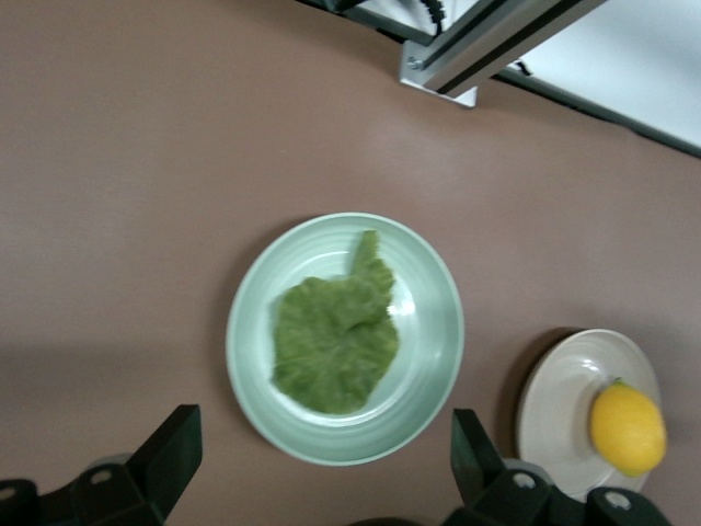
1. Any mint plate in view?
yes
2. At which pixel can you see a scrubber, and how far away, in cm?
not in this picture
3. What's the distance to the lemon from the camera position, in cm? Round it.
42
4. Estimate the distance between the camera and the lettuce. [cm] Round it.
34
